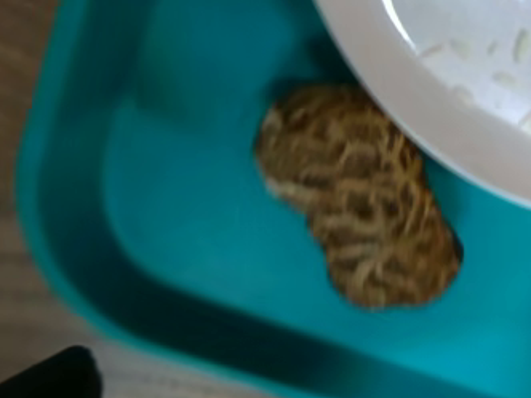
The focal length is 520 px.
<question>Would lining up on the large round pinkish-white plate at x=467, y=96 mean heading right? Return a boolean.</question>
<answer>true</answer>
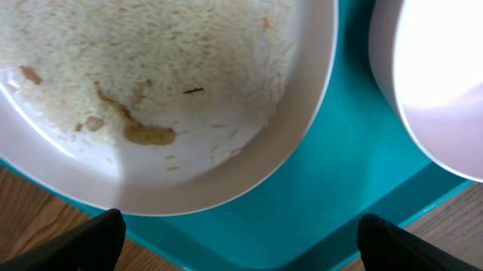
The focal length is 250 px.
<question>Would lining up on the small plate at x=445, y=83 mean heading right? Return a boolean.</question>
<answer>true</answer>
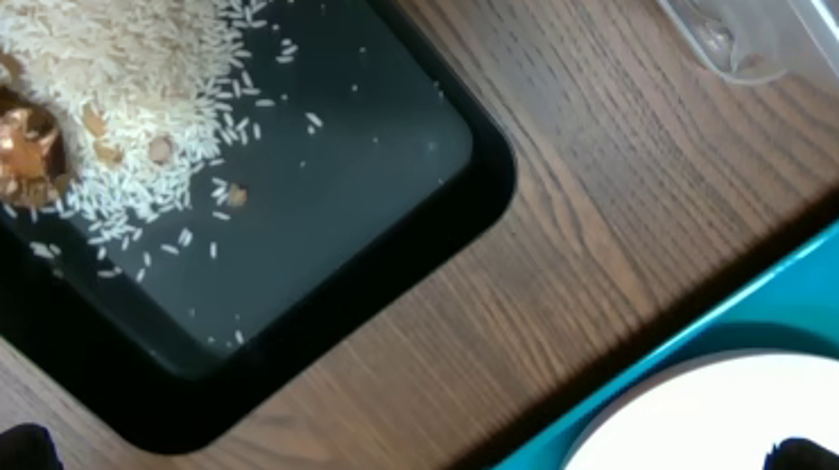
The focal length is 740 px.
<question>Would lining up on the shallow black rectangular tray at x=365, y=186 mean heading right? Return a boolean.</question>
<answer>false</answer>
